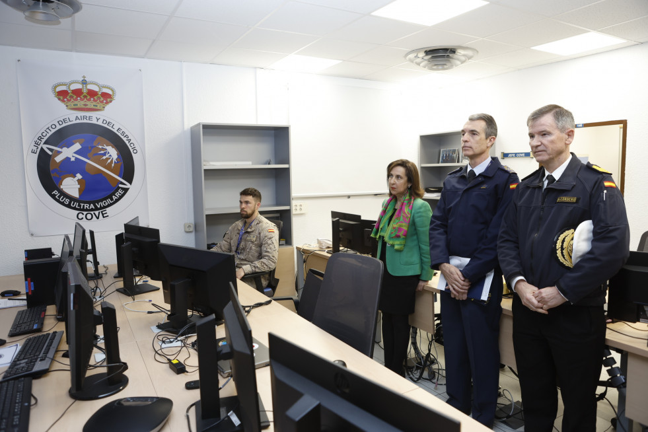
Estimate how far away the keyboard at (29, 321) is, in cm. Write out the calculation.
Endpoints: (8, 336), (45, 306)
True size: about 26.1 cm
Apparent size = sqrt((45 - 8)^2 + (336 - 306)^2) = 48 px
Focal length: about 420 px
Distance = focal length * true size / apparent size = 420 * 26.1 / 48 = 228.4 cm
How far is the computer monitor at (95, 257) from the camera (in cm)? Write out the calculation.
Endpoints: (93, 230), (95, 279)
True size: about 37.5 cm
Apparent size = sqrt((95 - 93)^2 + (279 - 230)^2) = 49 px
Distance = focal length * true size / apparent size = 420 * 37.5 / 49 = 321.4 cm
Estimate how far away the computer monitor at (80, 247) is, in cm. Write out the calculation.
Endpoints: (76, 222), (87, 280)
True size: about 37.3 cm
Apparent size = sqrt((87 - 76)^2 + (280 - 222)^2) = 59 px
Distance = focal length * true size / apparent size = 420 * 37.3 / 59 = 265.5 cm
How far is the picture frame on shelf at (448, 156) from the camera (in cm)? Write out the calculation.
Endpoints: (439, 155), (459, 155)
True size: about 26.3 cm
Apparent size = 459 - 439 = 20 px
Distance = focal length * true size / apparent size = 420 * 26.3 / 20 = 552.3 cm
